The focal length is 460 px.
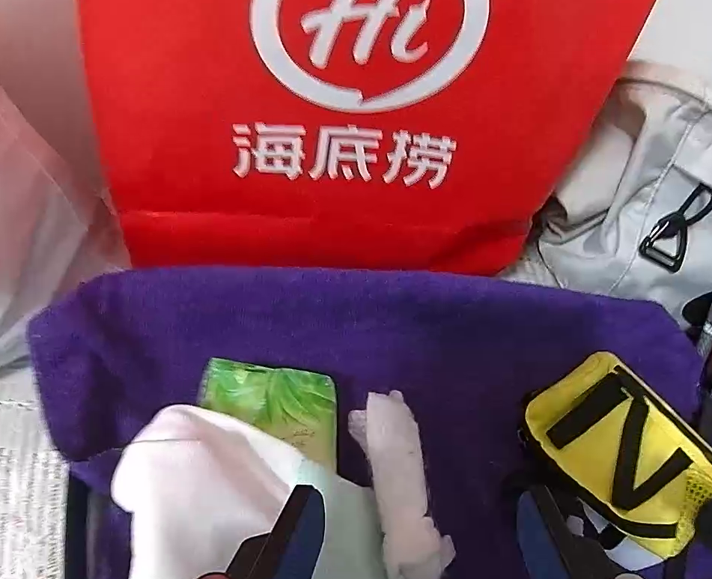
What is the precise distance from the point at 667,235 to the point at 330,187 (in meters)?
0.20

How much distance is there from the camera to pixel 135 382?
0.613 ft

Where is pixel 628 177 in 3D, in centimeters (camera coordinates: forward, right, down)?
(23.3, 15.6, -7.4)

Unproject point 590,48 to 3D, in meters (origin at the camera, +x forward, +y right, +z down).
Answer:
(0.157, 0.091, -0.107)

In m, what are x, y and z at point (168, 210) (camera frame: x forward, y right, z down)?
(0.212, -0.092, -0.041)

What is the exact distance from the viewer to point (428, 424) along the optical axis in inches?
8.31

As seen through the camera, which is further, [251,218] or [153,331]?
[251,218]

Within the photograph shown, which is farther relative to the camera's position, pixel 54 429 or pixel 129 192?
pixel 129 192

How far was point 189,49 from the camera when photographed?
0.15 metres

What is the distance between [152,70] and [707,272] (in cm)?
32.7

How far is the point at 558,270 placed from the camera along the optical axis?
0.30m

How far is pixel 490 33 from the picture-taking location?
6.05 inches

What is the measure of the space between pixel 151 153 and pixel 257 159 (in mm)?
49

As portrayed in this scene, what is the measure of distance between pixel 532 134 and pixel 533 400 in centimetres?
12.4

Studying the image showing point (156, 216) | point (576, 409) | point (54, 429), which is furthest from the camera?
point (156, 216)

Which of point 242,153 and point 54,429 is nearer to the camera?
point 54,429

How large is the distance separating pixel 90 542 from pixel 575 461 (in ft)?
0.69

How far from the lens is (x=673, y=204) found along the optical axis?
232 millimetres

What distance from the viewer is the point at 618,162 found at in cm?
23.7

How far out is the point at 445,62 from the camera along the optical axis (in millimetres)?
163

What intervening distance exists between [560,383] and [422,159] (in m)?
0.12

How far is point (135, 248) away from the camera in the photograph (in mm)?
228

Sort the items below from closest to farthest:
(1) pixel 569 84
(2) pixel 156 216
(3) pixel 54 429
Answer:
(3) pixel 54 429
(1) pixel 569 84
(2) pixel 156 216
